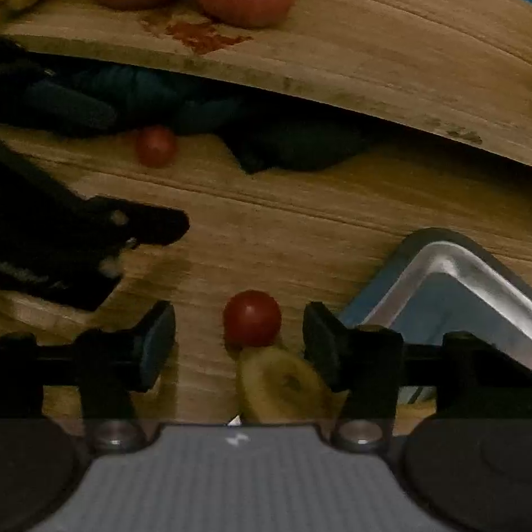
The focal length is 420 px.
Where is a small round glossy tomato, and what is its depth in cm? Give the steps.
Pixel: (252, 318)
Edges: (223, 324), (281, 314)
Span in the image = √((281 − 223)² + (324 − 314)²) = 59 px
True span ≈ 2.4 cm
Depth = focal length × true span / span in the image = 420 × 2.4 / 59 = 17.1 cm
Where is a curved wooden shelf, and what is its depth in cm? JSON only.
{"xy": [403, 56], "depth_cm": 24.2}
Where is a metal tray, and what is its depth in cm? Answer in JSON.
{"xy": [488, 287], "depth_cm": 20.2}
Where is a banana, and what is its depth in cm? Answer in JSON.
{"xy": [282, 383], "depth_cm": 12.7}
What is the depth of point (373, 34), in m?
0.256
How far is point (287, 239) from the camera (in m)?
0.217
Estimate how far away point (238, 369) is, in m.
0.135
